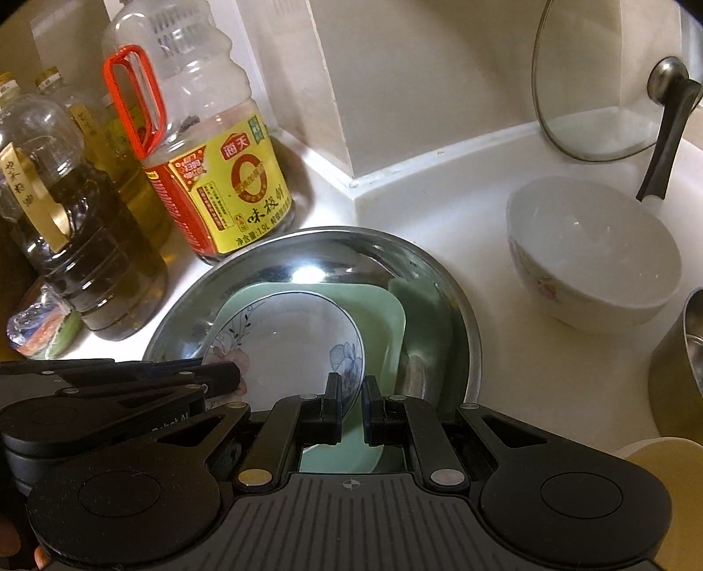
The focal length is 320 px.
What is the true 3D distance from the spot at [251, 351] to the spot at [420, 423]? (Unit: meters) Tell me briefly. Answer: 0.126 meters
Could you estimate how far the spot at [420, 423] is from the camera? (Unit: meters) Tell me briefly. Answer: Depth: 0.080 meters.
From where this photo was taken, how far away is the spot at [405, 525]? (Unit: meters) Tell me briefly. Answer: It's 0.044 meters away.
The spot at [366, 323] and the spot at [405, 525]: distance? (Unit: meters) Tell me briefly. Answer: Approximately 0.159 meters.
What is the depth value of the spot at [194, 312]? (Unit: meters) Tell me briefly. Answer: 0.226 meters or so.
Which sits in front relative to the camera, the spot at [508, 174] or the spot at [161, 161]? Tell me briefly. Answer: Should be the spot at [161, 161].
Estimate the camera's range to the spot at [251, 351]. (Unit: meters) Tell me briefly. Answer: About 0.182 meters.
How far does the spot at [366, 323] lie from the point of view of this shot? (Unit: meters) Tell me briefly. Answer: Its depth is about 0.202 meters.
